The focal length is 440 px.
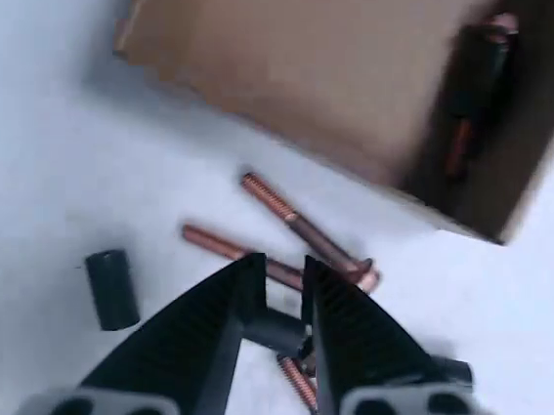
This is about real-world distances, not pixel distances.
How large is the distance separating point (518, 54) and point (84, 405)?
209mm

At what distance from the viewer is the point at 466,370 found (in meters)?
0.191

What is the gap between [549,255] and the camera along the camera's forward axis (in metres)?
0.199

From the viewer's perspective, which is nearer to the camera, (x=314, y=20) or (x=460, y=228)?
(x=460, y=228)

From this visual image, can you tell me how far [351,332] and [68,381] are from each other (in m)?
0.164

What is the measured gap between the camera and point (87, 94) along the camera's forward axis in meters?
0.197

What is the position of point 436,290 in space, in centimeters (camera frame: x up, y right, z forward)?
(-3.8, 7.3, 20.1)

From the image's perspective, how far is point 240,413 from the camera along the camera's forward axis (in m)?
0.208

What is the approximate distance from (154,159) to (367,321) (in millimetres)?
131

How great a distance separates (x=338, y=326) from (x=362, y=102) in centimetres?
12.0

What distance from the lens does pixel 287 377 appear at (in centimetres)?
19.8

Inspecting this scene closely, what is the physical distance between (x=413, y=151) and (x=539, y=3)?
84 millimetres

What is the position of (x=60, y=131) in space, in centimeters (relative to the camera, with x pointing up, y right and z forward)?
(3.4, -9.5, 19.9)

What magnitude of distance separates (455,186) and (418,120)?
3.4 cm

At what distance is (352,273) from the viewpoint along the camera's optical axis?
18.5 centimetres

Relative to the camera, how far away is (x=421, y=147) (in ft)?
0.638

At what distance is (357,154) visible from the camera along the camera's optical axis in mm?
195

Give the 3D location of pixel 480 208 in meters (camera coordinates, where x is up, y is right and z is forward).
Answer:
(0.000, 0.079, 0.168)

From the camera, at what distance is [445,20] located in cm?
19.1

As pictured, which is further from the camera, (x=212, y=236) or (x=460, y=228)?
(x=212, y=236)

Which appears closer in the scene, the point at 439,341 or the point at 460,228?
the point at 460,228
